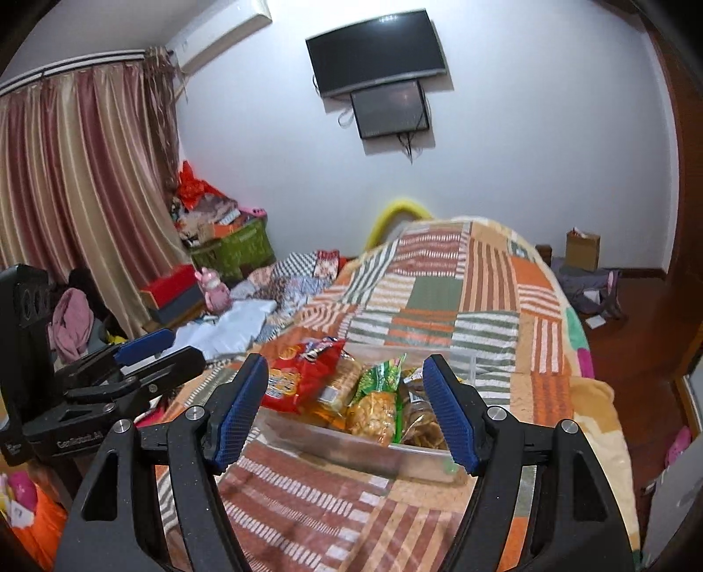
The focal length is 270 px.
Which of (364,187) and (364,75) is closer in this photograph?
(364,75)

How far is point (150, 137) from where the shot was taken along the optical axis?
4.748 ft

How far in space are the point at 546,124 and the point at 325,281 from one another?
4.859ft

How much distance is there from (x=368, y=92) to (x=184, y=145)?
1.616 metres

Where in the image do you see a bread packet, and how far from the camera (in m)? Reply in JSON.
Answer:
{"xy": [338, 387], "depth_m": 0.294}

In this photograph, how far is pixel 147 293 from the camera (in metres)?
0.995

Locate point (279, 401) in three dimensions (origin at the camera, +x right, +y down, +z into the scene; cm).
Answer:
(-7.0, 11.7, 27.1)

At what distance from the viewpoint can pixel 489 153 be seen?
1.196m

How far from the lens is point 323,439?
0.264 metres

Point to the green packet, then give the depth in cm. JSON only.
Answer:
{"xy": [378, 379], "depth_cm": 29.5}

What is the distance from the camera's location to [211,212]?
1.843 meters

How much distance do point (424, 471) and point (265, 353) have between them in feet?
1.370

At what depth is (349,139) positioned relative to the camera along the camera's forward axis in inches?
56.27

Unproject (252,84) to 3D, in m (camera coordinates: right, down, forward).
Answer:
(-0.620, -1.408, 1.369)

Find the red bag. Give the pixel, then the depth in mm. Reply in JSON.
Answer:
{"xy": [299, 374], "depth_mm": 286}

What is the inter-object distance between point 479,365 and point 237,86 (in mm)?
2094

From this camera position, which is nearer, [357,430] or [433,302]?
[357,430]

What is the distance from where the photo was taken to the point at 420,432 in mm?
253

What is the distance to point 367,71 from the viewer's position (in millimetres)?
1108
